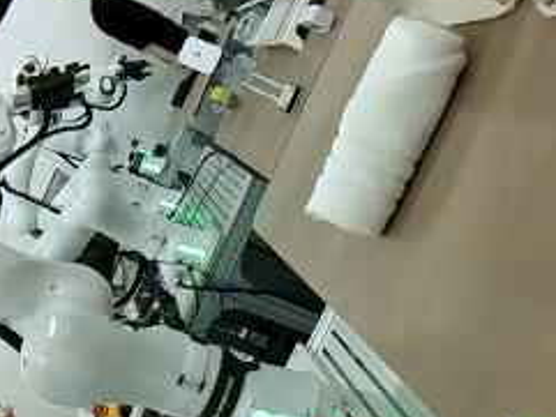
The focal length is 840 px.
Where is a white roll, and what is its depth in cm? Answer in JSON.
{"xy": [400, 97], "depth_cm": 73.4}
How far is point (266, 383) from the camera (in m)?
1.090
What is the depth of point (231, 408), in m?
1.081
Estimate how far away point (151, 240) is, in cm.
221.1
